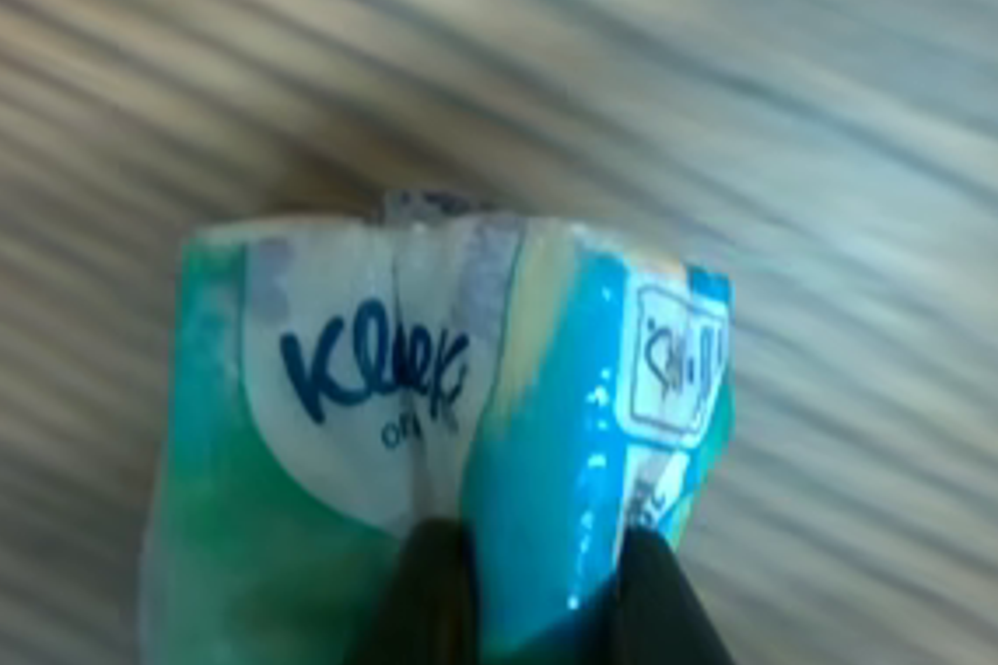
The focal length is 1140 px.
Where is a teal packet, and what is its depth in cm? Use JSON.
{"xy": [453, 362], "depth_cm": 8.7}
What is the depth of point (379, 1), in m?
0.122
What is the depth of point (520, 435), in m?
0.082
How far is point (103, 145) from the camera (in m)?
0.118
